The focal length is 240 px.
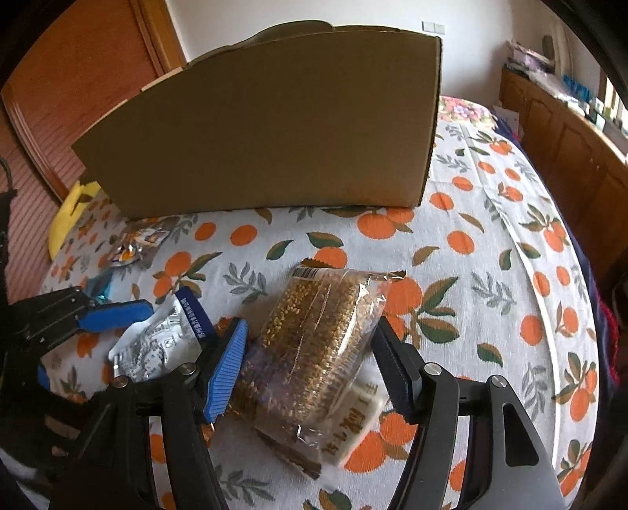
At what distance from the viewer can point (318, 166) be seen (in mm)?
145

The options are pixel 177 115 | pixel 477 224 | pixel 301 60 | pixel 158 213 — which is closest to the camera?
pixel 301 60

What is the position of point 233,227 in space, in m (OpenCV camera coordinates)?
(-0.058, -0.026, 0.183)

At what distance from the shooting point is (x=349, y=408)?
8.6 cm

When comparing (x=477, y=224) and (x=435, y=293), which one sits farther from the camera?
(x=477, y=224)

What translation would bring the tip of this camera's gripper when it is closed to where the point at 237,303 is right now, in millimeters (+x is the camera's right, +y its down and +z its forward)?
(-45, -10, 15)

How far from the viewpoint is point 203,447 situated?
45 millimetres

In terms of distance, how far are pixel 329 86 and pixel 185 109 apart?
0.085 meters

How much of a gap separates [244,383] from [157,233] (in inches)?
6.43

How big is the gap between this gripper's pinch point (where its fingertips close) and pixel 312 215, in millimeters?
83

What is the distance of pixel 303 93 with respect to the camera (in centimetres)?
10.2

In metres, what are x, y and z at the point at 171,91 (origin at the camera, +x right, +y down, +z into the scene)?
(-0.079, -0.098, 0.098)

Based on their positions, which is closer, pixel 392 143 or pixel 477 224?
pixel 392 143

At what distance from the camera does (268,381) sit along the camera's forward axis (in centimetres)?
9.3

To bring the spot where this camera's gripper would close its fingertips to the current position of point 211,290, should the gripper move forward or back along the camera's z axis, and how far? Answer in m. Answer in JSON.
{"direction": "forward", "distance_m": 0.024}

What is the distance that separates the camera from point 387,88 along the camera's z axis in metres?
0.093

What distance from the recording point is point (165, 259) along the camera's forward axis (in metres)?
0.177

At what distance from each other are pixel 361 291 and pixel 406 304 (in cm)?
4.3

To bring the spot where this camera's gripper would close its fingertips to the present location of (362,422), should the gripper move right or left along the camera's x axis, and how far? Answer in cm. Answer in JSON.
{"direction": "right", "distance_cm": 2.2}

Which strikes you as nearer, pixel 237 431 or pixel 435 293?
pixel 237 431

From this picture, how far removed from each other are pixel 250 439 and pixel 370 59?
196mm

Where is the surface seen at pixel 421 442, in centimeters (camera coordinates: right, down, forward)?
(2.9, 4.6, 4.3)

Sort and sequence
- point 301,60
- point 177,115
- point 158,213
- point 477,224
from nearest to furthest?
point 301,60 → point 177,115 → point 477,224 → point 158,213

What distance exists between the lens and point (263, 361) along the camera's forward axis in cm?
10.0

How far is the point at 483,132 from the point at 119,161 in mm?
401

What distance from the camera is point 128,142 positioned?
129 millimetres

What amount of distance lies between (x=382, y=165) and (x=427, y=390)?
12.5 centimetres
